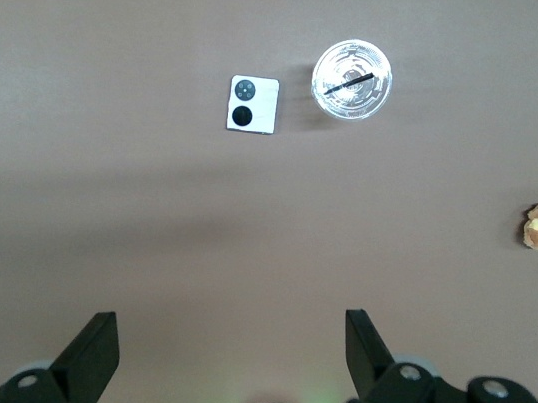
- Width of the phone please. Use a full sentence.
- The phone is roughly 77 millimetres across.
